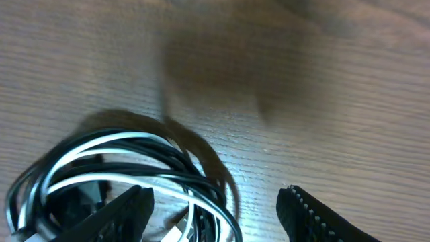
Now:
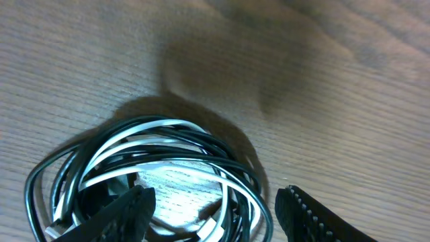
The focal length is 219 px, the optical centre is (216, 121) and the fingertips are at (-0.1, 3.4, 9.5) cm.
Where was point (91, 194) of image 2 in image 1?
[58, 202]
